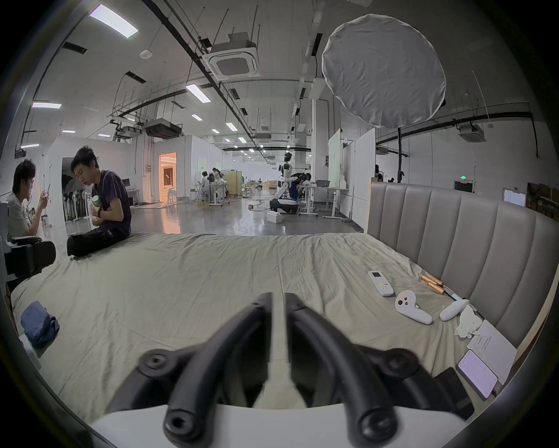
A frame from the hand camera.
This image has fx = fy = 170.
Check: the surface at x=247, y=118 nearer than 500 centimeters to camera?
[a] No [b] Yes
a
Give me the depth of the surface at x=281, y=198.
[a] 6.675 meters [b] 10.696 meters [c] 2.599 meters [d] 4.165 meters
d
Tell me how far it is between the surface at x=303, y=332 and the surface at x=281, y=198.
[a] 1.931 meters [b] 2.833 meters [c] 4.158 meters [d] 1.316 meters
c
